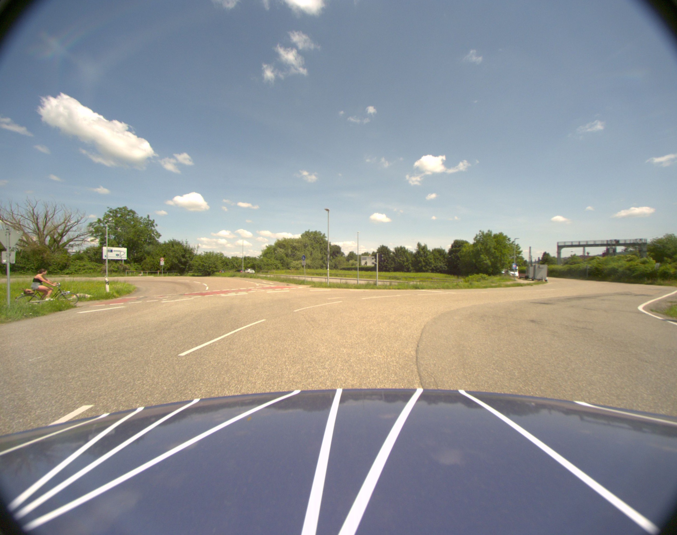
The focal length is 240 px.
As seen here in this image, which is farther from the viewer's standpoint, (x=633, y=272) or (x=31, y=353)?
(x=633, y=272)

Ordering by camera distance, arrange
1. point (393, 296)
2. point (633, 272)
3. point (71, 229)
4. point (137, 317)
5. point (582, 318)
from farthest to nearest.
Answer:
1. point (71, 229)
2. point (633, 272)
3. point (393, 296)
4. point (137, 317)
5. point (582, 318)

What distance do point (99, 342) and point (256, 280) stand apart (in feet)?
79.9

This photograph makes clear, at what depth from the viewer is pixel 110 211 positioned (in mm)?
53164

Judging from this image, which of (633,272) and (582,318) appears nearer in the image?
(582,318)

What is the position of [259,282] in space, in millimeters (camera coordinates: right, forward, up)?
(-8744, 25844, -1365)

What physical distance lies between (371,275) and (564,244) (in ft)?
178

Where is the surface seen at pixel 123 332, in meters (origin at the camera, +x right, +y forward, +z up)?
(-6.01, 6.61, -1.74)

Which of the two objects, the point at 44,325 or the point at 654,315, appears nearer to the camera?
the point at 44,325

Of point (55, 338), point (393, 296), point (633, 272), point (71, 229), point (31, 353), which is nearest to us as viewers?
point (31, 353)

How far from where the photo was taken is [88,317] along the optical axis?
921 centimetres

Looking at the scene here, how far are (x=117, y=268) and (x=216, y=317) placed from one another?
196 ft

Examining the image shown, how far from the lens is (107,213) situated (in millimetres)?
51856

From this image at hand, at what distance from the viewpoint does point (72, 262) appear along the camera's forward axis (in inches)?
1902

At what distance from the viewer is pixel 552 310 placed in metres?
9.43

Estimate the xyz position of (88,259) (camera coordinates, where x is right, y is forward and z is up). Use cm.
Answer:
(-5559, 5253, 246)

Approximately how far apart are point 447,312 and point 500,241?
1877 inches

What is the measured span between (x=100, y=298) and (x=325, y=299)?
12.8 m

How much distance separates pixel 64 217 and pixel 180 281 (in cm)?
4445

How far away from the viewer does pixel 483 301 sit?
12.0 meters

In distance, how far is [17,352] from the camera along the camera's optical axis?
5.18 meters

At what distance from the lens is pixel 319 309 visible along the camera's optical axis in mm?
9461

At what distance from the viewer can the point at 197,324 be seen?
761 cm
